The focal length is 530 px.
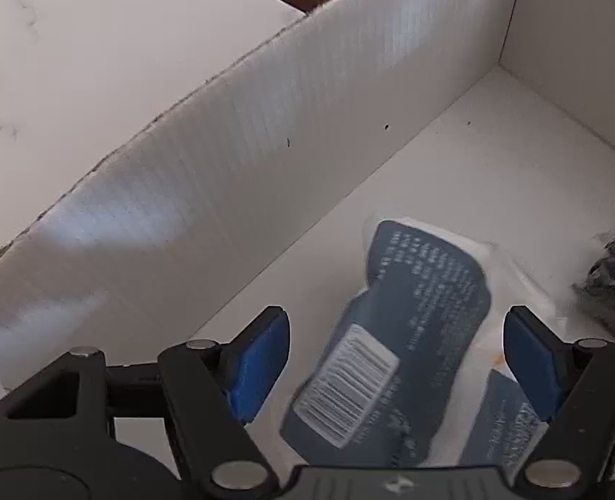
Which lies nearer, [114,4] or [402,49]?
[402,49]

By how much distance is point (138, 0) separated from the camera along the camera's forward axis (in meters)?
0.331

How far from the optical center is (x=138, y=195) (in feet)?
0.480

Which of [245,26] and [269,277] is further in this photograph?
[245,26]

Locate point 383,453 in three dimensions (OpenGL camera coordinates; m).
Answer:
(0.021, -0.062, -0.154)

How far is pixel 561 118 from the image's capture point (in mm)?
256

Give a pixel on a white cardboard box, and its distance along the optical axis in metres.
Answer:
[332,115], 0.192 metres

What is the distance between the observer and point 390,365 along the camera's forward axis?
15.9 centimetres

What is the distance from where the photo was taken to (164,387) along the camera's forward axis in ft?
0.291

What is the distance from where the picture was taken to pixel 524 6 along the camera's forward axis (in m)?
0.227

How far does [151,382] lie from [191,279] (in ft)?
0.331

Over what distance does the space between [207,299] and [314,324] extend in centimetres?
4.6

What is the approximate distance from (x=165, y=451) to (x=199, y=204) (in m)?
0.102

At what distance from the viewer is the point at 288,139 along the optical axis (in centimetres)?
18.3

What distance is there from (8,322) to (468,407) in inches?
5.81

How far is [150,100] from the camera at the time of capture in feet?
0.948

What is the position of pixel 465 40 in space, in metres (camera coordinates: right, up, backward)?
(0.071, 0.096, -0.225)

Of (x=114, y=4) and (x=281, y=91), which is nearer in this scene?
(x=281, y=91)
